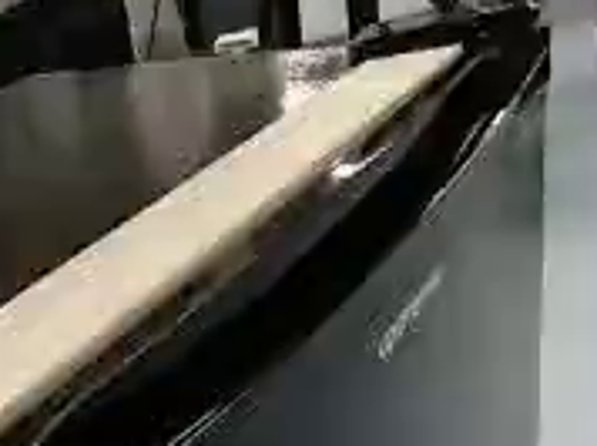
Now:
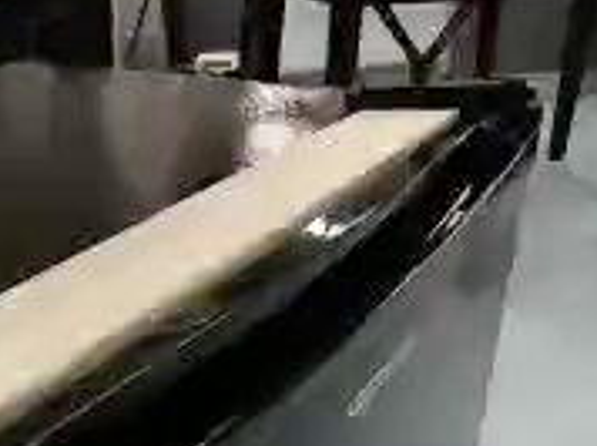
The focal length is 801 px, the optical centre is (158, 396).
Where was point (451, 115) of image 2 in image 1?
[455, 49]
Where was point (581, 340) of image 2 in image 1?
out of view
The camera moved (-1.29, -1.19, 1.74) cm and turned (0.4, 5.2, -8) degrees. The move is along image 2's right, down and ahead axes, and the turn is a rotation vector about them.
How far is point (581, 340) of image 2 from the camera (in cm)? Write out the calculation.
In image 1: out of view, so can't triangulate
Depth ≈ 183.6 cm
